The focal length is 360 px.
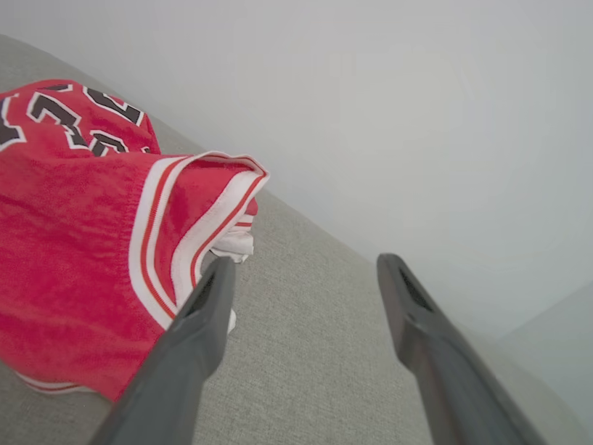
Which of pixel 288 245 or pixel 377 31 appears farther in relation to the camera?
pixel 377 31

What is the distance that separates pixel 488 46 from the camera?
1.621 feet

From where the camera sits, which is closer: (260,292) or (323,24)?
(260,292)

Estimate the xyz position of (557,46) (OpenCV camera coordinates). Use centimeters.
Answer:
(38.2, -25.8, 49.2)

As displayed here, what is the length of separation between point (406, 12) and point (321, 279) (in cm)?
38.4

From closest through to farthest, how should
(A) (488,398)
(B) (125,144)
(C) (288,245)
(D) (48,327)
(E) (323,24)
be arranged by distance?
(A) (488,398) < (D) (48,327) < (B) (125,144) < (C) (288,245) < (E) (323,24)

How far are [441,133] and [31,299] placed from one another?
21.99 inches

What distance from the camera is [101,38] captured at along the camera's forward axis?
1.626 feet

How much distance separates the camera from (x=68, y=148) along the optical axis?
17.8 centimetres

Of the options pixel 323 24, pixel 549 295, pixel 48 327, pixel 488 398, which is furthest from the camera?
pixel 549 295

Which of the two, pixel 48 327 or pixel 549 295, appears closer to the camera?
pixel 48 327

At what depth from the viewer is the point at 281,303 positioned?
303 millimetres

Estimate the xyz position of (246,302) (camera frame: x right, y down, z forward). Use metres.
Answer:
(-0.039, 0.062, 0.281)

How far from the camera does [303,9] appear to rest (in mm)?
473

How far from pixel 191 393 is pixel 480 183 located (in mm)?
639

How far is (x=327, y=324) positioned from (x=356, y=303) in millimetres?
63

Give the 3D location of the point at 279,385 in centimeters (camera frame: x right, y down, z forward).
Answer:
(-1.2, 11.1, 24.5)

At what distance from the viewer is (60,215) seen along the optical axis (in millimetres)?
177

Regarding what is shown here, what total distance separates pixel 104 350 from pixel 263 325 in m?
0.12

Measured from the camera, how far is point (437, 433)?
67 mm

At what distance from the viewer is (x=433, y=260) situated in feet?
2.27

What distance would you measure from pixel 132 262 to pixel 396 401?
0.24 metres

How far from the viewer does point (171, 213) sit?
0.23m
